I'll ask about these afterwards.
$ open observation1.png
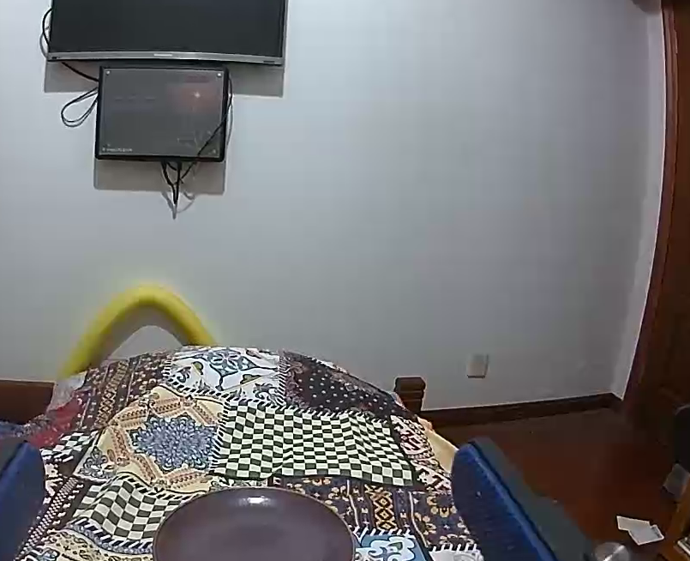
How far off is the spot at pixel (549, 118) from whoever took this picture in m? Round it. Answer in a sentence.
Seen from the camera, the spot at pixel (549, 118) lies at a depth of 1.9 meters.
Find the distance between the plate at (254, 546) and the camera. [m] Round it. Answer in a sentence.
The camera sees the plate at (254, 546) at a depth of 0.5 meters.
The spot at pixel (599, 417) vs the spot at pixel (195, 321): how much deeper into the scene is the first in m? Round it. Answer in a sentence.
Subtracting the depth of the spot at pixel (195, 321) from that of the spot at pixel (599, 417) gives 0.6 meters.
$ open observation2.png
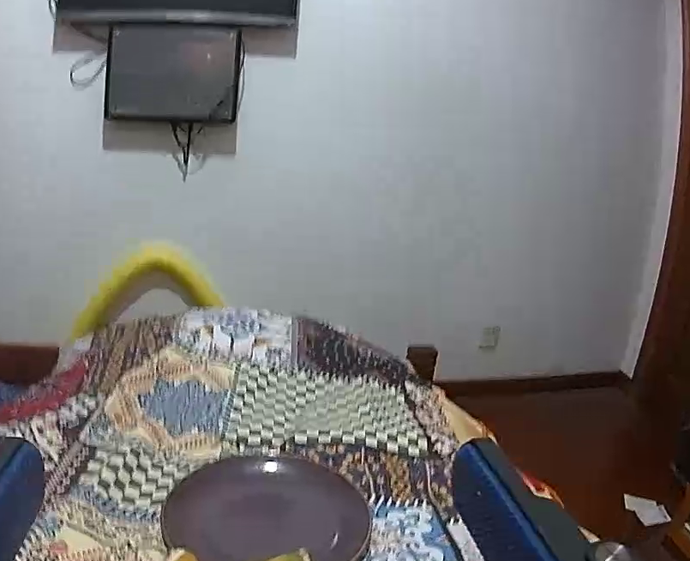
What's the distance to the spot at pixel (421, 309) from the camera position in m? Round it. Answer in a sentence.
Seen from the camera, the spot at pixel (421, 309) lies at a depth of 1.9 meters.
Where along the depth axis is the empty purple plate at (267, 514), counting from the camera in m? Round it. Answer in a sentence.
By my estimate, the empty purple plate at (267, 514) is 0.5 meters from the camera.
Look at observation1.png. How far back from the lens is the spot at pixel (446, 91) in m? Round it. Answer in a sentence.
The distance from the camera to the spot at pixel (446, 91) is 1.8 meters.
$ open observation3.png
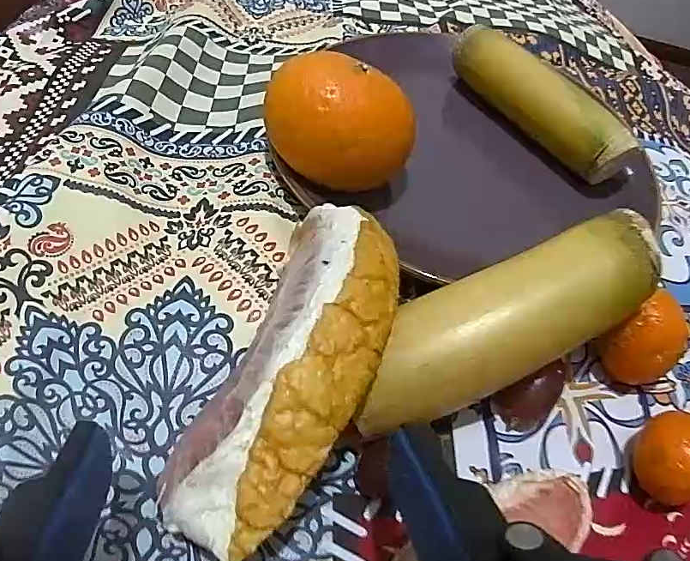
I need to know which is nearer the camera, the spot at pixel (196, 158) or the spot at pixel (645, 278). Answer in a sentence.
Of the spot at pixel (196, 158) and the spot at pixel (645, 278), the lower depth value goes to the spot at pixel (645, 278).
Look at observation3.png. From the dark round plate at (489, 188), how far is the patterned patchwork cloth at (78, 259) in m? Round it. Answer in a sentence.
Measured in 3D, the distance from the dark round plate at (489, 188) to the patterned patchwork cloth at (78, 259) is 0.2 meters.
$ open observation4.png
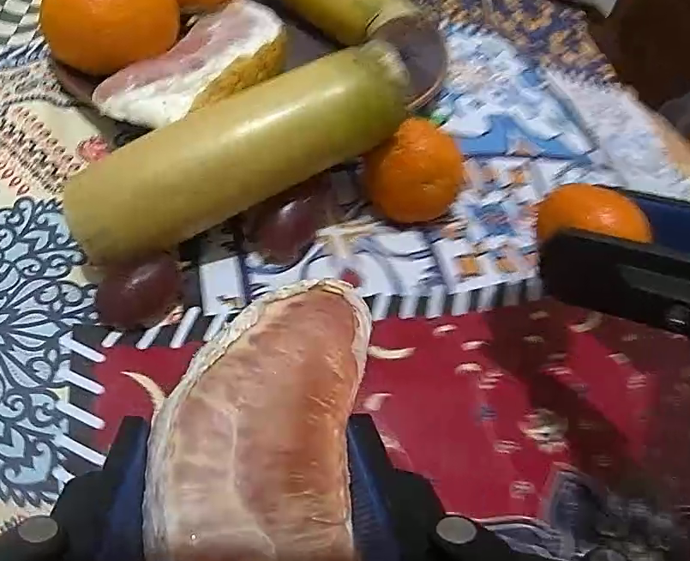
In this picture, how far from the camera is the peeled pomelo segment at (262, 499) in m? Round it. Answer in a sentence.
The camera depth at the peeled pomelo segment at (262, 499) is 0.1 meters.
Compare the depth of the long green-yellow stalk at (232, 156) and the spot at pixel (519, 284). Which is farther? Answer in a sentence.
Between the long green-yellow stalk at (232, 156) and the spot at pixel (519, 284), the greater distance from the camera belongs to the spot at pixel (519, 284).
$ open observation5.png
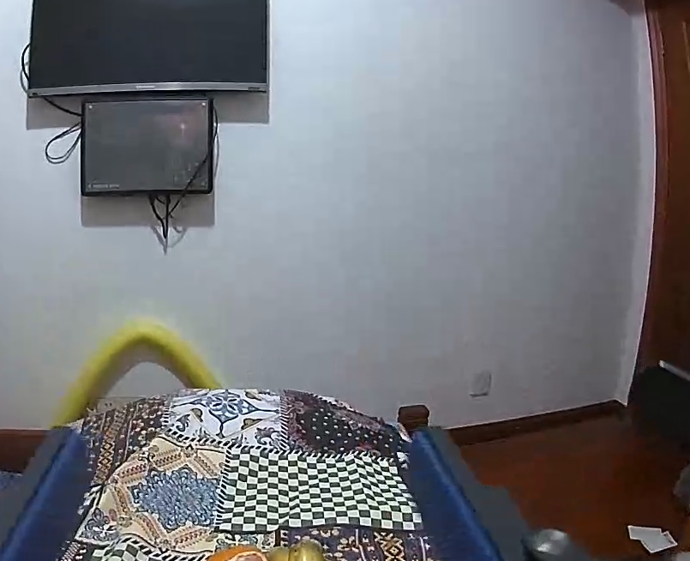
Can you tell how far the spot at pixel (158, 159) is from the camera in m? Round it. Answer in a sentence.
In camera coordinates, the spot at pixel (158, 159) has a depth of 1.4 meters.
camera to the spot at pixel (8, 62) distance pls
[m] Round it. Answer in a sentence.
The z-distance from the camera to the spot at pixel (8, 62) is 1.3 meters.
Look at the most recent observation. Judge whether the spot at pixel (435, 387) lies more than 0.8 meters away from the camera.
Yep
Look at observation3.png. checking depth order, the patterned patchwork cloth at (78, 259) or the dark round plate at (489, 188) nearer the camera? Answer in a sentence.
Of the dark round plate at (489, 188) and the patterned patchwork cloth at (78, 259), the one nearer the lens is the patterned patchwork cloth.
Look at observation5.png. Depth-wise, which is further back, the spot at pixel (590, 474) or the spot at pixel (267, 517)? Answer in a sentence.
Between the spot at pixel (267, 517) and the spot at pixel (590, 474), the one that lies farther from the camera is the spot at pixel (590, 474).
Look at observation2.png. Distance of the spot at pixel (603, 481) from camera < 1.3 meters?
Nope
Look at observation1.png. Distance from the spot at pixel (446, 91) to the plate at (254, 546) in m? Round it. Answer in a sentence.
distance from the plate at (254, 546) to the spot at pixel (446, 91) is roughly 1.6 meters
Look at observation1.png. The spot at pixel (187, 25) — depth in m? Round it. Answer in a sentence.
The spot at pixel (187, 25) has a depth from the camera of 1.4 meters.
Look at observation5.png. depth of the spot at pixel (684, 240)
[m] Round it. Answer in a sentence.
The image puts the spot at pixel (684, 240) at a depth of 1.9 meters.
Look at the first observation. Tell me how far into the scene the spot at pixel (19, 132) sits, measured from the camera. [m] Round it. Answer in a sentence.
The camera is separated from the spot at pixel (19, 132) by 1.4 meters.
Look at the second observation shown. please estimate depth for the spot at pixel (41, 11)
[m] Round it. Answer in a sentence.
The spot at pixel (41, 11) sits 1.3 meters from the camera.
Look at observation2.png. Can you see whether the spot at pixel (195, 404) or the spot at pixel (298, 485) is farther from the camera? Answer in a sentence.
Out of the spot at pixel (195, 404) and the spot at pixel (298, 485), the one further from the camera is the spot at pixel (195, 404).
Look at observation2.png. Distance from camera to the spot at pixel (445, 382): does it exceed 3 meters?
Nope
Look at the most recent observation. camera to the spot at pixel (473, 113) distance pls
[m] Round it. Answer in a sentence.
Looking through the camera, the spot at pixel (473, 113) is about 1.8 meters away.
